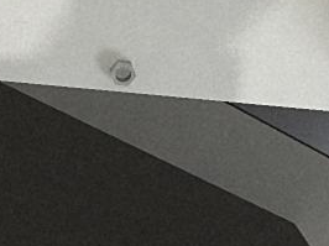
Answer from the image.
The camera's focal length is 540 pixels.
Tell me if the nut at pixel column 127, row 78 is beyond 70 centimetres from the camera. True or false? false
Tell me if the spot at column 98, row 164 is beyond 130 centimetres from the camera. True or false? false
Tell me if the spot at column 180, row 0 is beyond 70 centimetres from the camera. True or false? false
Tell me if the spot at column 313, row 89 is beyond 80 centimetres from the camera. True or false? false
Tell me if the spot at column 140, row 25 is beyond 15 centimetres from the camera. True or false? true
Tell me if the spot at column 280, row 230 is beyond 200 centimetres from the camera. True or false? false
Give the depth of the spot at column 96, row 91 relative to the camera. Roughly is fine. Its depth is about 107 centimetres.
